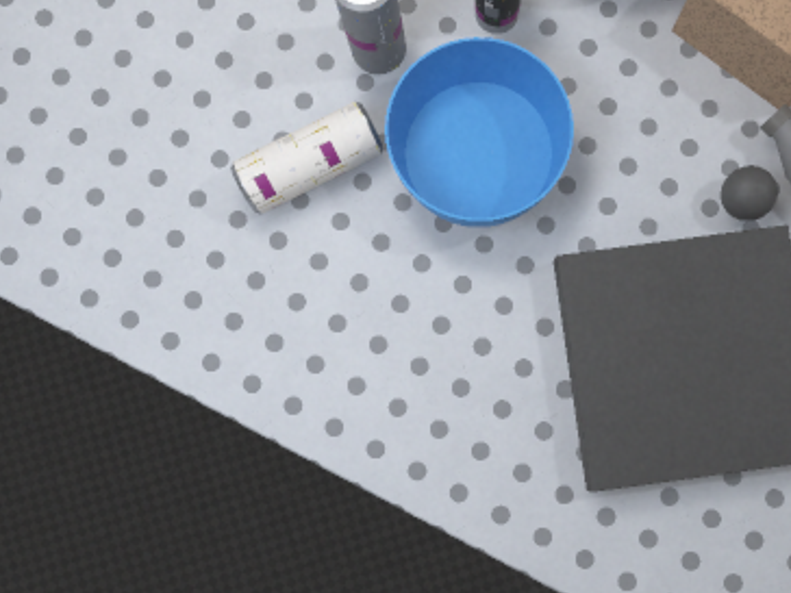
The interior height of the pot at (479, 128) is 0.067 m.
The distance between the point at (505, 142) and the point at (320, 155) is 0.177 m.
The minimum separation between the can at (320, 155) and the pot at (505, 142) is 0.011 m.
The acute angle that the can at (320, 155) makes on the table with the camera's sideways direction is 27°.
